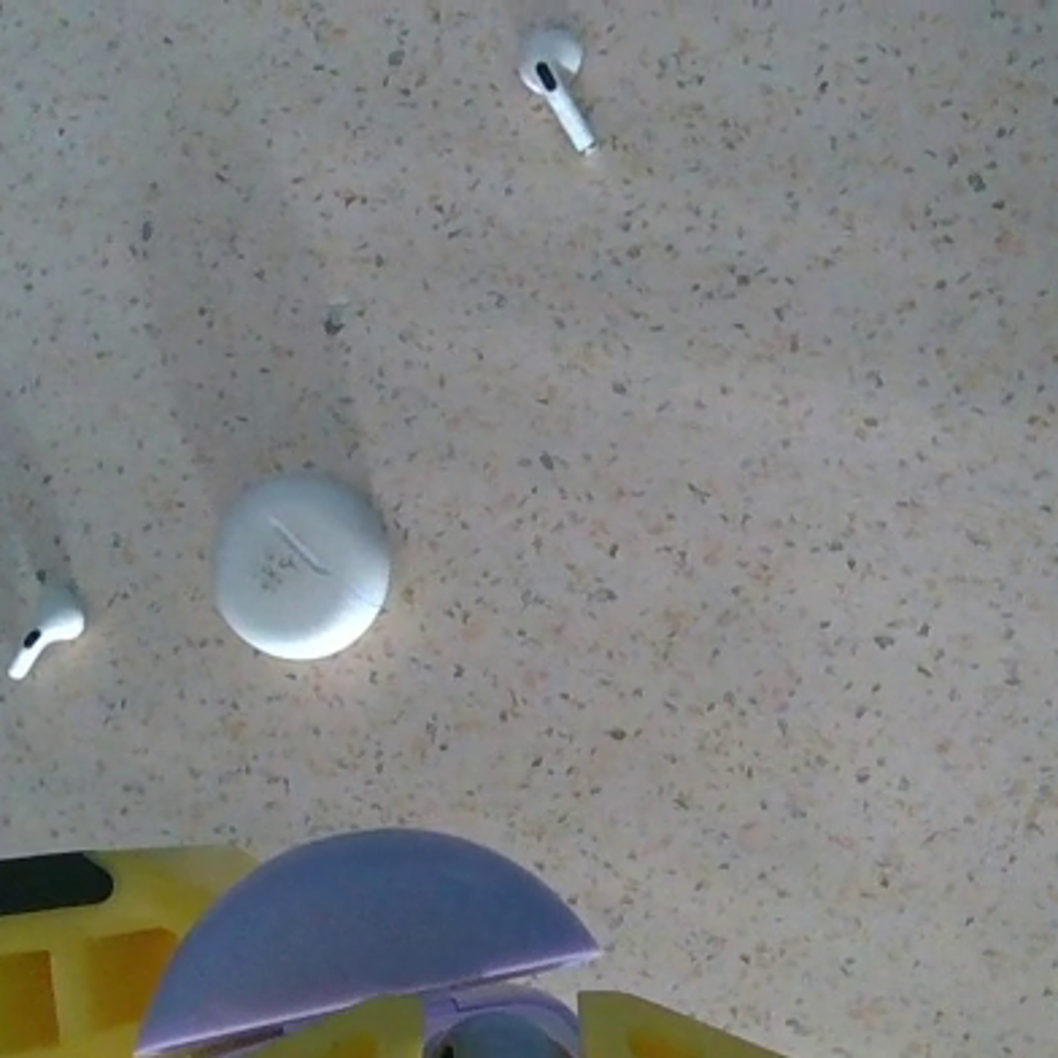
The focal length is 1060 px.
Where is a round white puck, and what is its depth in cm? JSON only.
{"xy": [300, 560], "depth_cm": 27.5}
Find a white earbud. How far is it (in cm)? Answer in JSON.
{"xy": [551, 52], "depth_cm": 26.6}
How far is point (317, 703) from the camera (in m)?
0.299
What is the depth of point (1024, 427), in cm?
25.5
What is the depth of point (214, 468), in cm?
30.2
